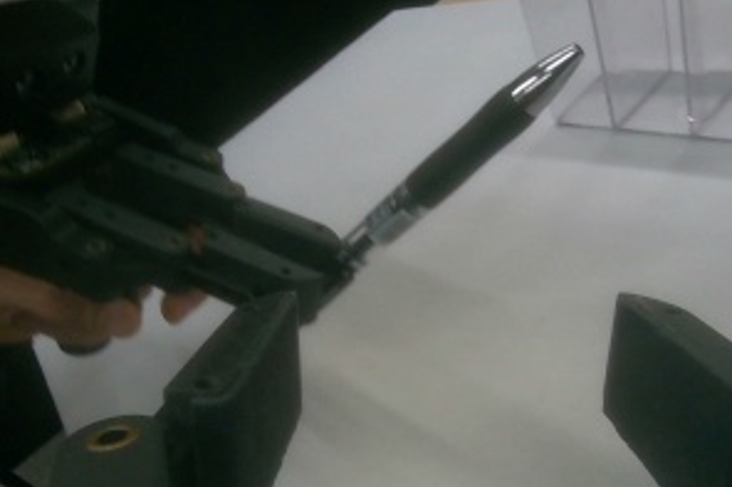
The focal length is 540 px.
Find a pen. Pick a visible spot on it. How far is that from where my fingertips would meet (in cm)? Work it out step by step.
Where the fingertips would meet: at (447, 323), depth ≈ 11.2 cm
Pen: at (505, 114), depth ≈ 13.0 cm
Ahead = object depth - fingertip depth = 13.0 - 11.2 = 1.8 cm
Right of the fingertips ≈ 1.6 cm
Down from the fingertips ≈ -4.9 cm
Distance = sqrt(ahead^2 + right^2 + down^2) = sqrt(1.8^2 + 1.6^2 + (-4.9)^2) = 5.5 cm
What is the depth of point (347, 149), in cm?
41.0
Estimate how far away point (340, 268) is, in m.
0.178
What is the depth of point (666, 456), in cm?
8.2
